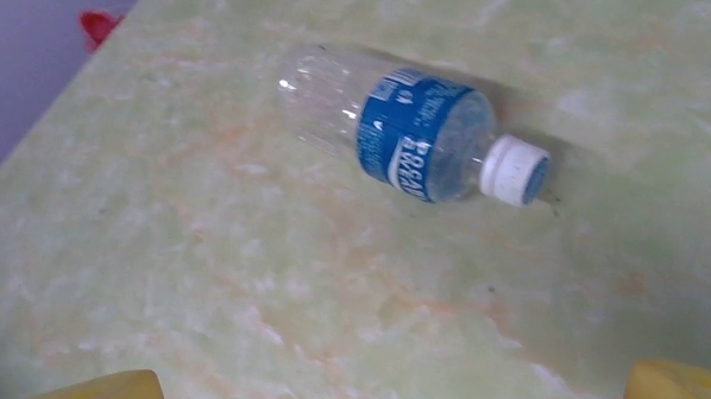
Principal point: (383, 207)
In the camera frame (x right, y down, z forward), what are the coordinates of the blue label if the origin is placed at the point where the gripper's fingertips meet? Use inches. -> (0.3, -3.2, 5.1)
